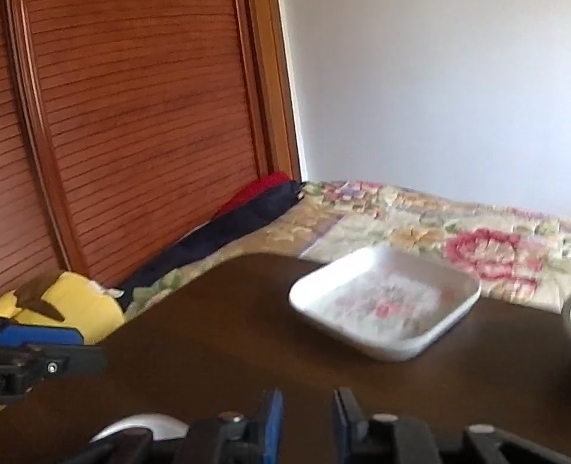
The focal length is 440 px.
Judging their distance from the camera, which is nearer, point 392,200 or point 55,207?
point 55,207

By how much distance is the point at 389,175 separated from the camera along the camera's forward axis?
7.120 ft

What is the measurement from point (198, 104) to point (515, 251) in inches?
34.91

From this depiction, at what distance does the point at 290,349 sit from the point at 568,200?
6.042 feet

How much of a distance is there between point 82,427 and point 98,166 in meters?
0.725

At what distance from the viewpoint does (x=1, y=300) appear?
2.000ft

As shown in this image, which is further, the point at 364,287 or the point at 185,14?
the point at 185,14

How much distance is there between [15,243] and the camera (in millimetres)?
781

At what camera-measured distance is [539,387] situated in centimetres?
26.3

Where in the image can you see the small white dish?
(150, 426)

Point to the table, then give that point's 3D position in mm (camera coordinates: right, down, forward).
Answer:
(198,333), at (-81, 92, 396)

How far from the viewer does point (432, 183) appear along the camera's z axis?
2.050 meters

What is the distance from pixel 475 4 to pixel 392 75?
0.532 metres

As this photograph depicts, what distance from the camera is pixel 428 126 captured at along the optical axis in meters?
1.959

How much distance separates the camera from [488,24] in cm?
162.1

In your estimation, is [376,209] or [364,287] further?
[376,209]

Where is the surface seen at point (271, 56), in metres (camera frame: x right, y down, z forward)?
(-0.076, -0.891, 2.131)

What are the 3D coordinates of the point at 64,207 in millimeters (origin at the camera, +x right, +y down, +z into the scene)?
(-456, -64, 838)

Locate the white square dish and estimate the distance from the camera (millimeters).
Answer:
[385, 306], 387 millimeters

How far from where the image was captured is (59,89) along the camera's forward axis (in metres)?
0.797
